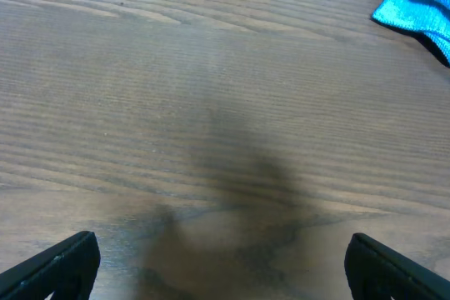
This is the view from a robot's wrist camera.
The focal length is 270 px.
Find the left/right offset of the cloth located at [446, 19] relative to the tips of the gripper.
23.5cm to the right
How far off is the cloth located at [446, 19] from whoever took this picture?
27.8cm
